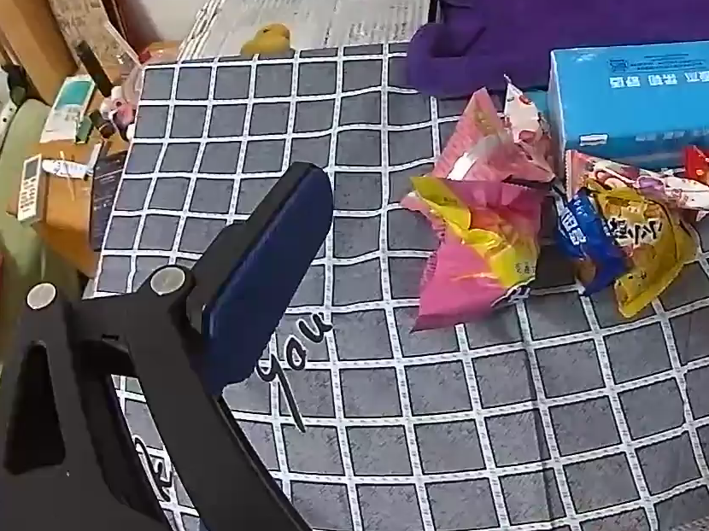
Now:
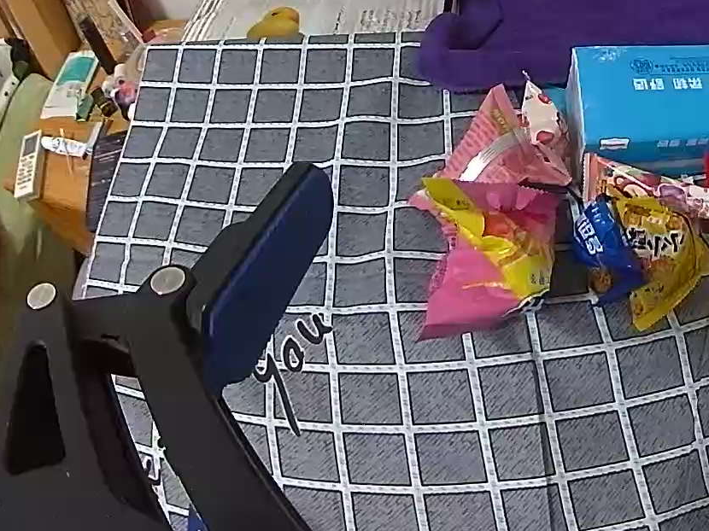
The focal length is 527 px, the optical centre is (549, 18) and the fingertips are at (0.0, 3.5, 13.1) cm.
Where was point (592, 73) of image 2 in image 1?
[570, 74]
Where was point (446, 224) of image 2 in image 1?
[435, 222]
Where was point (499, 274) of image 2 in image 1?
[486, 265]
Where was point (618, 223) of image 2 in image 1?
[600, 214]
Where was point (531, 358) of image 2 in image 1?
[523, 347]
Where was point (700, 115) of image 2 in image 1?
[675, 110]
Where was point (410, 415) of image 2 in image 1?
[409, 407]
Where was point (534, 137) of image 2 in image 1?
[516, 137]
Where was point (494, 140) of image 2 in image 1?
[478, 141]
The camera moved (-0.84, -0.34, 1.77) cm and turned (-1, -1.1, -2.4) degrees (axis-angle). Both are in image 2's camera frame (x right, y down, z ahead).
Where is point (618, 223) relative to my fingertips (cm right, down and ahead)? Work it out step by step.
Same point in image 1: (600, 214)
Lens distortion: small
With the camera's turn undone = (600, 214) rotated by (1, 1.1, 2.4) degrees = (602, 206)
Parallax in y = 206 - 223 = -17 px
Pixels from centre = 206 - 18 = 188 px
Depth = (focal length * move down - pixels from centre * move ahead) / parallax = (527 * (-0.34) - 188 * 1.77) / (-17) = (-179.18 - 332.76) / (-17) = -511.94 / (-17) = 30.1 cm
Right of the camera ≈ 4.2 cm
Down from the camera ≈ 12.5 cm
From the fingertips = (right, down, depth) - fingertips = (4.2, 12.5, 30.1) - (0.0, 3.5, 13.1) = (4.2, 9.0, 17.0) cm
Between the fingers? no
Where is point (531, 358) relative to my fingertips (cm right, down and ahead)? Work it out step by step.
Same point in image 1: (523, 347)
Lens distortion: too large to triangulate
Estimated depth ≈ 25.5 cm
Right of the camera ≈ -1.0 cm
Down from the camera ≈ 19.4 cm
From the fingertips = (right, down, depth) - fingertips = (-1.0, 19.4, 25.5) - (0.0, 3.5, 13.1) = (-1.0, 15.9, 12.4) cm
Between the fingers? no
